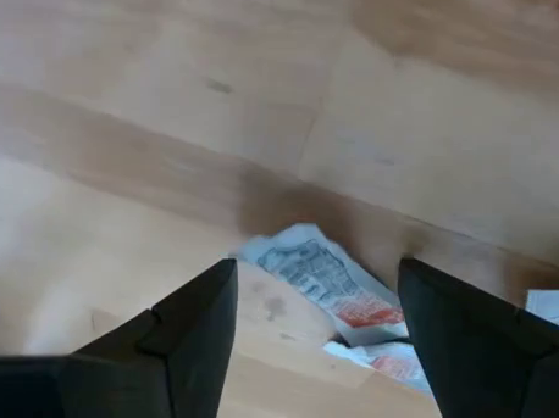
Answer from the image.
Input: how far from the white packet @ (316, 278) are the gripper tips right now
Output: 7 millimeters.
